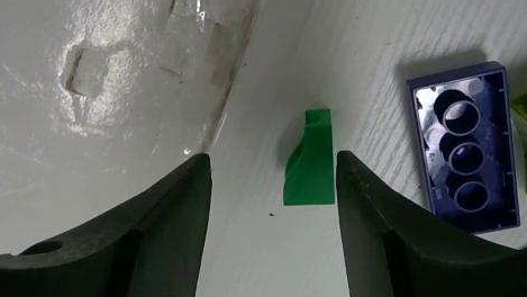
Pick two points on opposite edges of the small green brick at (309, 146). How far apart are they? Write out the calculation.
Physical span ≈ 3.5 cm
Edges: (309, 109), (309, 205)
Span in the image = 205 - 109 = 96 px
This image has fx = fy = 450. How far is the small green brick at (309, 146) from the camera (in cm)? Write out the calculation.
Distance from the camera = focal length · physical span / span in the image = 450 · 3.5 / 96 = 16.4 cm
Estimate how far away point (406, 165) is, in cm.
17.1
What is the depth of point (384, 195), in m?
0.102
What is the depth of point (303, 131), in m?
0.168
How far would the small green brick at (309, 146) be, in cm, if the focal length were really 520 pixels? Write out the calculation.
Distance from the camera = focal length · physical span / span in the image = 520 · 3.5 / 96 = 19.0 cm
